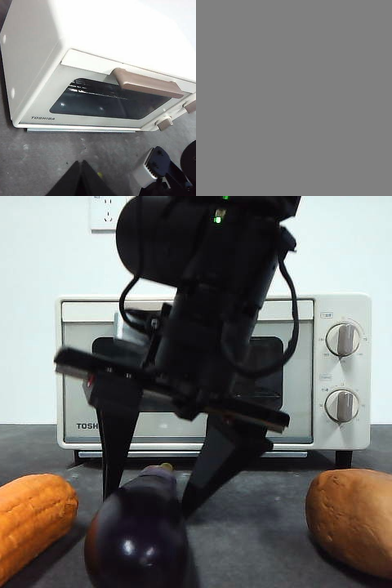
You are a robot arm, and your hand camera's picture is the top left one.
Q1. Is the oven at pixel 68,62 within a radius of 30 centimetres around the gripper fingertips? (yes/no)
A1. yes

